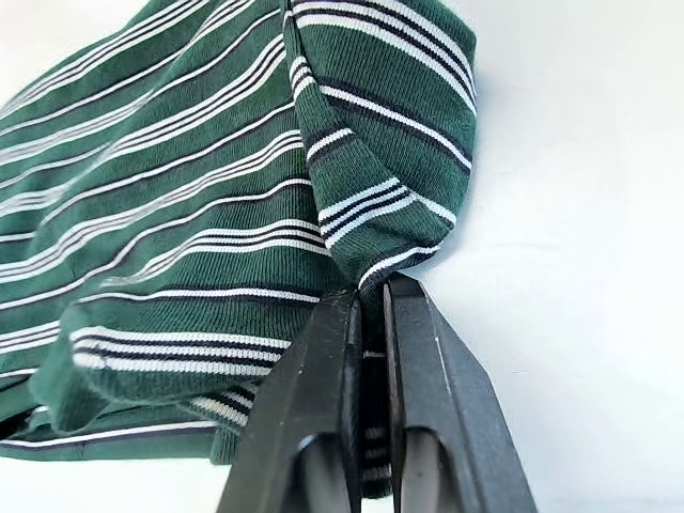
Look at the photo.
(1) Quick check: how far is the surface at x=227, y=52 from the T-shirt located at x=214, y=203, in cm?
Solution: They're about 7.4 cm apart.
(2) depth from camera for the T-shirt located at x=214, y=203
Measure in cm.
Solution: Depth: 11.6 cm.
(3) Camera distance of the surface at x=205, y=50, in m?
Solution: The camera is 0.145 m from the surface at x=205, y=50.
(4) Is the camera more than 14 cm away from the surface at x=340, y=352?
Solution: No
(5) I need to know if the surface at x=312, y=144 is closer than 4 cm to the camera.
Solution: No
